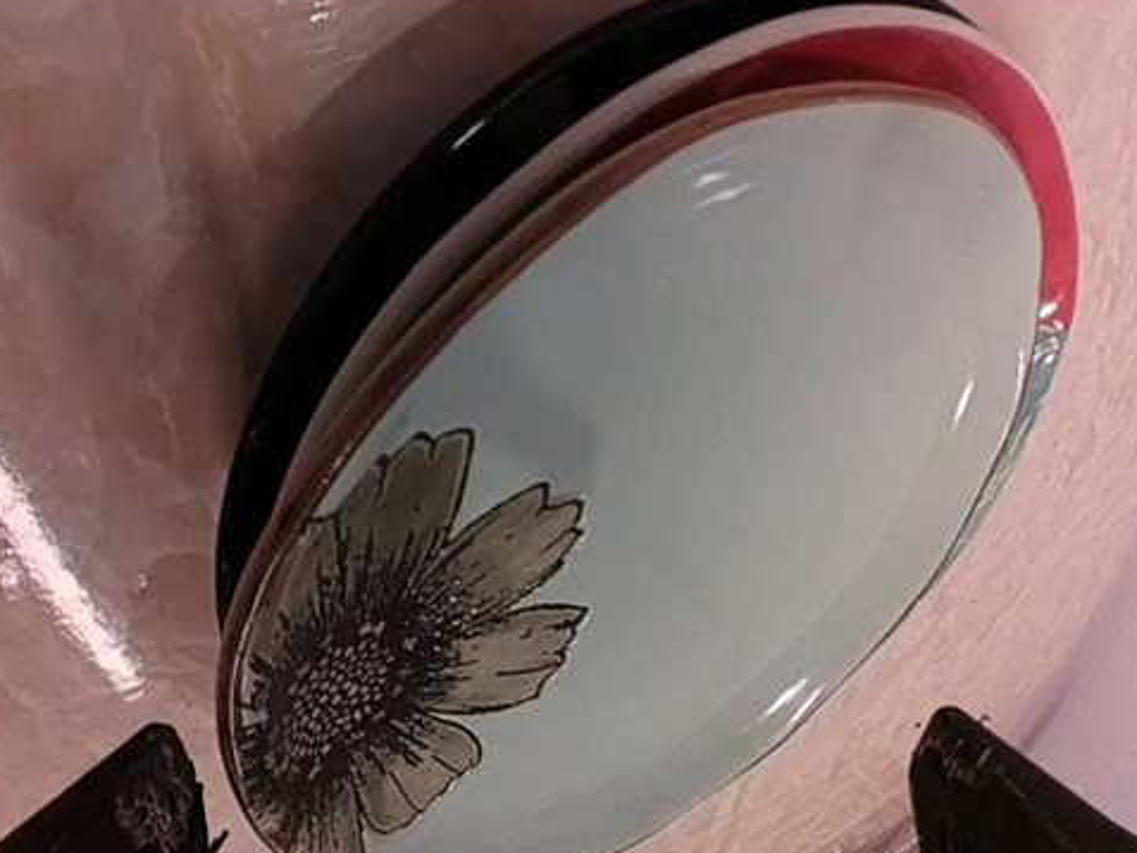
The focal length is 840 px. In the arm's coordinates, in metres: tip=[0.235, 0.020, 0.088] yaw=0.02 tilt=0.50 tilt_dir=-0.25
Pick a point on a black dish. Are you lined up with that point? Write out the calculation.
Black dish: pixel (487, 141)
Going straight down, the gripper lands at: (426, 568)
Error right in the picture ≈ 0.017 m
Error up in the picture ≈ 0.060 m
Picture right, in the arm's axes = (cos(yaw), sin(yaw)) = (cos(0.02), sin(0.02)) = (1.000, 0.020)
Picture up, in the arm's axes = (-sin(yaw), cos(yaw)) = (-0.020, 1.000)
Move = error right × picture right + error up × picture up = 0.017 × (1.000, 0.020) + 0.060 × (-0.020, 1.000) = (0.016, 0.060) m
New position = tip + move = (0.235, 0.020) + (0.016, 0.060) = (0.251, 0.080) m
Distance to move = √(0.016² + 0.060²) = 0.062 m
Lined up (within 0.02 m)? 0.062 ≥ 0.02, so no
